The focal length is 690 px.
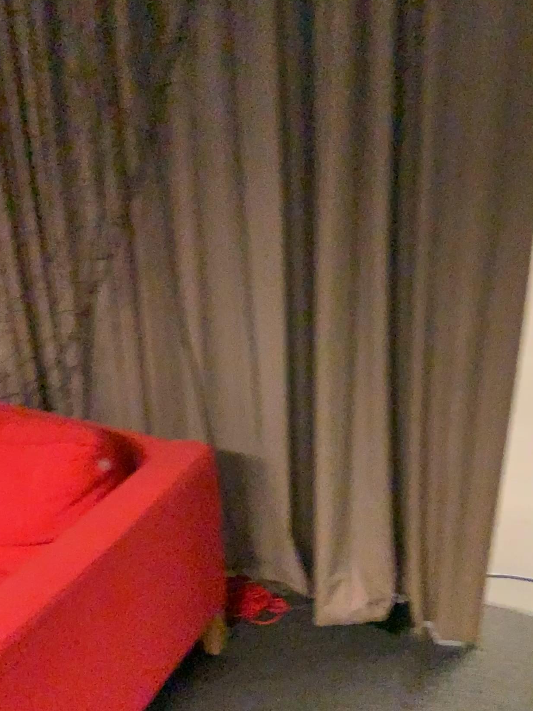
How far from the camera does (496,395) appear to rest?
1.59 meters

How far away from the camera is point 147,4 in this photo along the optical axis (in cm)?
155

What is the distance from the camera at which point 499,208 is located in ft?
4.73

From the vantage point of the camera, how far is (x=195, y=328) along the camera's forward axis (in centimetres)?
185

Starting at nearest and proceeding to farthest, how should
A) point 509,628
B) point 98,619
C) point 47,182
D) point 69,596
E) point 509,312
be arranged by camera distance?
point 69,596
point 98,619
point 509,312
point 47,182
point 509,628

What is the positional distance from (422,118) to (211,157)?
51 cm

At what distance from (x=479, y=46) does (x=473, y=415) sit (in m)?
0.80

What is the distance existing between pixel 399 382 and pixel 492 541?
878 mm

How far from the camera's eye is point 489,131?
1394 mm

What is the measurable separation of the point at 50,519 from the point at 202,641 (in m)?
0.65

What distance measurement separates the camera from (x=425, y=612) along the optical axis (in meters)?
1.88

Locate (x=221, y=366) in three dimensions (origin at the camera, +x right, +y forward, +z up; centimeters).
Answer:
(-12, 186, -3)

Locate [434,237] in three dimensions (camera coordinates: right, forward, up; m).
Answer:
(0.37, 1.51, 0.26)

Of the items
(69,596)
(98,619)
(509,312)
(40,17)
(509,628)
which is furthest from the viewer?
(509,628)

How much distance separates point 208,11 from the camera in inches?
60.1

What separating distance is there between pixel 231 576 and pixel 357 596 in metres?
0.40

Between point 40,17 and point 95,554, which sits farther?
point 40,17

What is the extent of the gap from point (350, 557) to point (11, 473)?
925 millimetres

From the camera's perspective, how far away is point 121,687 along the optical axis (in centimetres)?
150

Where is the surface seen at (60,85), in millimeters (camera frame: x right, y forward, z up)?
(-503, 1689, 657)

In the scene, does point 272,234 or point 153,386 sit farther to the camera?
point 153,386

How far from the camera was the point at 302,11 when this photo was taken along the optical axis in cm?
150

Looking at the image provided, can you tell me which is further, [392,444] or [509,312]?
[392,444]
